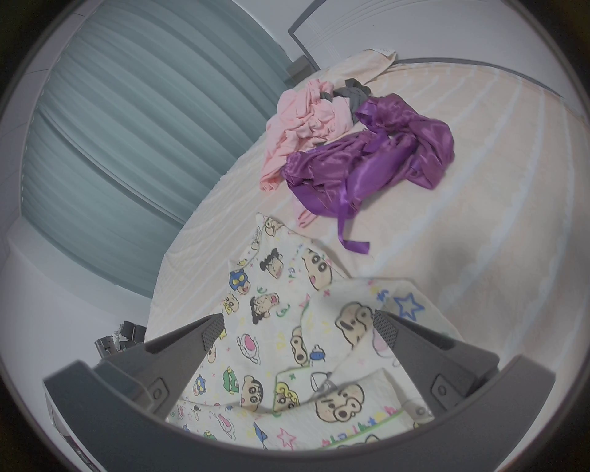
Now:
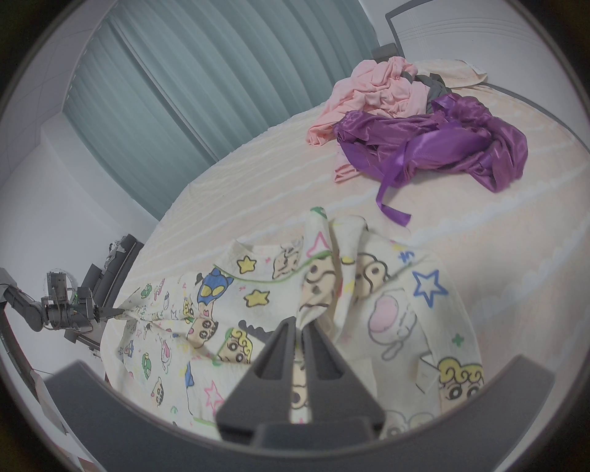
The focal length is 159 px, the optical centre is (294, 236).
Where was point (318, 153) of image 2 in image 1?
[276, 199]
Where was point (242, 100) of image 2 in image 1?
[186, 157]
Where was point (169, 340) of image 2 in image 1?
[224, 413]
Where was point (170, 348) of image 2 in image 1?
[229, 419]
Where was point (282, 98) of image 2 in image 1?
[222, 143]
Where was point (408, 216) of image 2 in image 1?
[367, 243]
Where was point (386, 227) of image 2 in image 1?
[353, 260]
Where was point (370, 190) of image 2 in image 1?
[331, 228]
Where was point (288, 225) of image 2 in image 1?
[278, 282]
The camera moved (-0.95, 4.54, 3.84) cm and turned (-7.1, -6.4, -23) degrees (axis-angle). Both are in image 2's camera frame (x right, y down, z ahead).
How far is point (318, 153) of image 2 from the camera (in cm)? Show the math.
Same point in image 1: (276, 199)
Lens distortion: too large to triangulate
Estimated depth ≈ 31.5 cm
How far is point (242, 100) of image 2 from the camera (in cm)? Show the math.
Same point in image 1: (186, 157)
Lens distortion: too large to triangulate
Estimated depth ≈ 100.5 cm
